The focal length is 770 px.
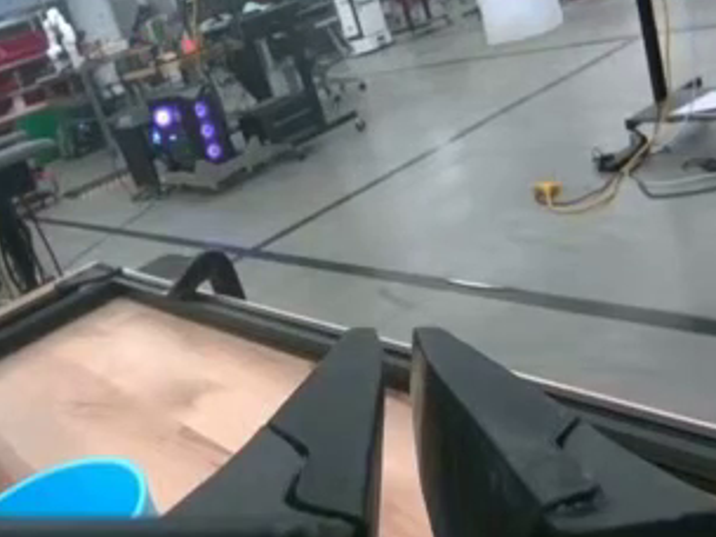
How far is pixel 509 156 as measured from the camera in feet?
12.010

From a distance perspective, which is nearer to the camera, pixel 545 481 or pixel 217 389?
pixel 545 481

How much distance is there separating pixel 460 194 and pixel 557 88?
1.491m

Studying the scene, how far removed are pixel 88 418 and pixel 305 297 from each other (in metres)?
2.293

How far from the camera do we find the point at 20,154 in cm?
111.7

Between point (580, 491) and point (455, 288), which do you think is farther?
point (455, 288)

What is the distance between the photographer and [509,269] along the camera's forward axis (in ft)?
8.558

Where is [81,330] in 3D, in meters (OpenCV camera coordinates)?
(-0.273, 0.061, 0.744)

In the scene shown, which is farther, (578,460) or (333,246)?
(333,246)

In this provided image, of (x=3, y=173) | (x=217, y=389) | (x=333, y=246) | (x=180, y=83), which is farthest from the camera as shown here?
(x=180, y=83)

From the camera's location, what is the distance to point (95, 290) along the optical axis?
2.633ft

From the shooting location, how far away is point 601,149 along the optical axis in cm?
338.8

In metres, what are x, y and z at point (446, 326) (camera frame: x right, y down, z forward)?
(0.266, 0.173, 2.375)

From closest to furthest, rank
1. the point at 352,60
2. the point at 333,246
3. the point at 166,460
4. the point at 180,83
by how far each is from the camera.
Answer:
the point at 166,460 < the point at 333,246 < the point at 180,83 < the point at 352,60

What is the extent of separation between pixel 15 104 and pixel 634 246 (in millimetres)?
3943

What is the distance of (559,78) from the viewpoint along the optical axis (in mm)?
4643

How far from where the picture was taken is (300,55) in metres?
4.931

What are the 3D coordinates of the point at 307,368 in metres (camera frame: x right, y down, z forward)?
(-0.037, 0.070, 0.544)

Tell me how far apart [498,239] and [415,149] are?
4.933 ft

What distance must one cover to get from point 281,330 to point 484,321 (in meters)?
1.816

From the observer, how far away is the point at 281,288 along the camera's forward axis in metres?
3.025

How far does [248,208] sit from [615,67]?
2.266 metres

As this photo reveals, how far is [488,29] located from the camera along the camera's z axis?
5.694 metres
